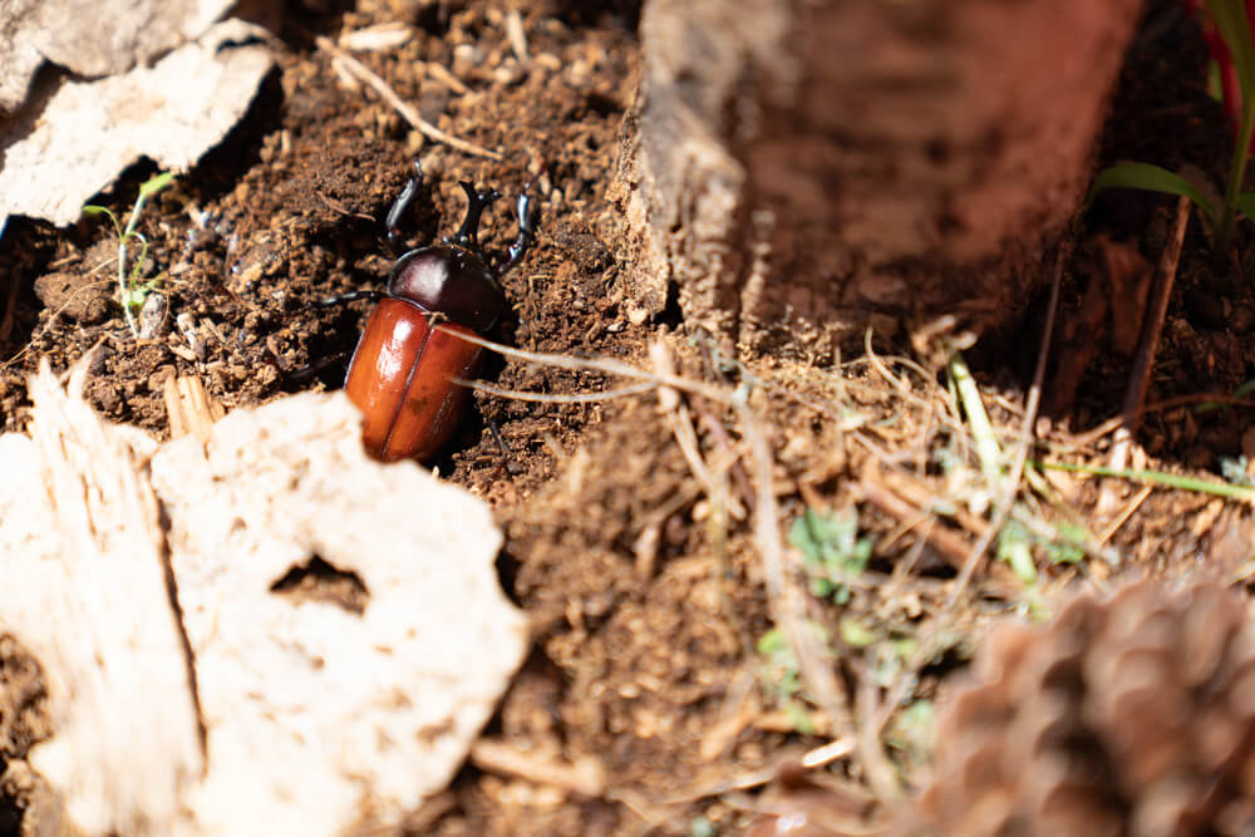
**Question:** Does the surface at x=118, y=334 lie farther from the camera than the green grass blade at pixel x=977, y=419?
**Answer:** Yes

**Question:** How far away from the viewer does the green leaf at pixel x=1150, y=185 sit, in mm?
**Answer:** 152 mm

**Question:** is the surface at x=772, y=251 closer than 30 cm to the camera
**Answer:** Yes

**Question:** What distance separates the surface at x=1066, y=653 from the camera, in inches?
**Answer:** 4.4 in

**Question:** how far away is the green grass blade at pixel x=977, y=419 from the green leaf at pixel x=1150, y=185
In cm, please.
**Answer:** 4.7 cm

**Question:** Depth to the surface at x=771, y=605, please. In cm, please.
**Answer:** 13.4 cm

